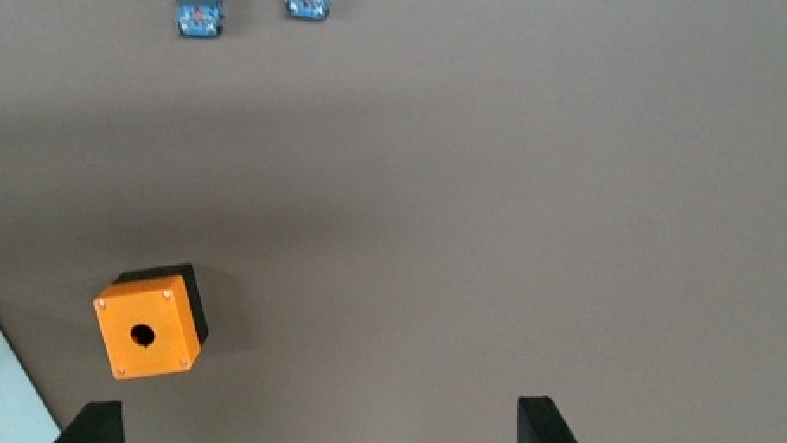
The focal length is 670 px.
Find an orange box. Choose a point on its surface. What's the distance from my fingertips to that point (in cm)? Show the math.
Where the fingertips would meet: at (321, 410), depth ≈ 16.4 cm
Orange box: at (147, 312), depth ≈ 58.1 cm
Forward = object depth - fingertip depth = 58.1 - 16.4 = 41.7 cm
Right of the fingertips ≈ -17.9 cm
Down from the fingertips ≈ 6.7 cm
Distance = sqrt(forward^2 + right^2 + down^2) = sqrt(41.7^2 + (-17.9)^2 + 6.7^2) = 45.9 cm
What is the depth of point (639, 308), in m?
0.631
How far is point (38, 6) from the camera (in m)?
0.584
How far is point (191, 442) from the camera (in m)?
0.682
